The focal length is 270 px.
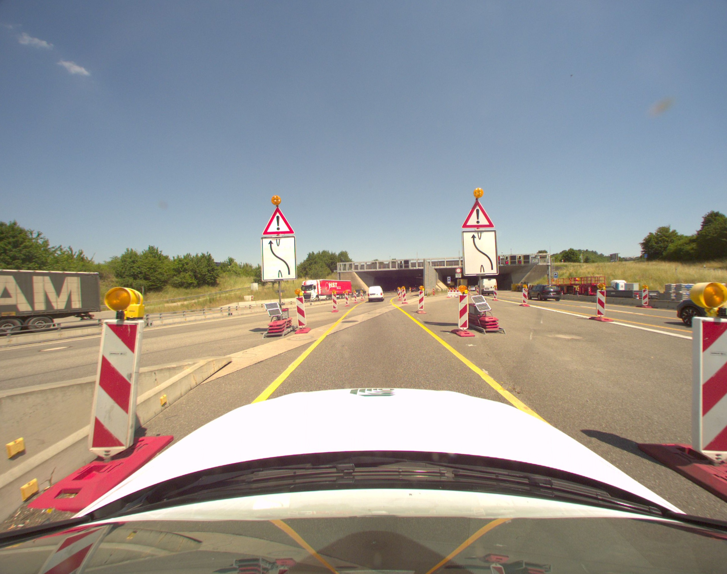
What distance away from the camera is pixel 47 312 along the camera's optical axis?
18.0 m

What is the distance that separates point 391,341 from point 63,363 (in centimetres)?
836

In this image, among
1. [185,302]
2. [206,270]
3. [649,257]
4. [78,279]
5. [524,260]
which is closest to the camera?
[78,279]

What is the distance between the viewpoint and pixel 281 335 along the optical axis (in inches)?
354

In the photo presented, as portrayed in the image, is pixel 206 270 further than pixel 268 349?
Yes

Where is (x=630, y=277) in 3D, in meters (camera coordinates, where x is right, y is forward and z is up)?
(42.00, 43.63, 1.20)

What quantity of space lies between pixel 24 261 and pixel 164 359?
44520 millimetres

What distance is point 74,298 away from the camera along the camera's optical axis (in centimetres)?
1929

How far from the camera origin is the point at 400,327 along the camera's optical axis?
990 cm

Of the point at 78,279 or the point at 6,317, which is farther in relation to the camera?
the point at 78,279

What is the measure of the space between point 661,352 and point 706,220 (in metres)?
85.8

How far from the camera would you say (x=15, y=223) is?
32.6 metres

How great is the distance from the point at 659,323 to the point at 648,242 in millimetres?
87222

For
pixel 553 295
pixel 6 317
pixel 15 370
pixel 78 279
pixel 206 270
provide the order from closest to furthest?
pixel 15 370 < pixel 6 317 < pixel 78 279 < pixel 553 295 < pixel 206 270

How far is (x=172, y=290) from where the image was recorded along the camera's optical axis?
51.9m

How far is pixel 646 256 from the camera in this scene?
6926cm

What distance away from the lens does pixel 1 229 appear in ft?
102

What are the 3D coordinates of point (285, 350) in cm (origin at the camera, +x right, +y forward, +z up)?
(-202, 662, -156)

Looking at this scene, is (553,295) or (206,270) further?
(206,270)

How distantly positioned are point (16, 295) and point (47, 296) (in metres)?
1.33

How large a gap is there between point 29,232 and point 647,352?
56.0 meters

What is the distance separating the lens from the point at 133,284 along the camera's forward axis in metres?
44.4

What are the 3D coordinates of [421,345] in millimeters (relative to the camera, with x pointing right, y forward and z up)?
(1327, 6823, -1504)
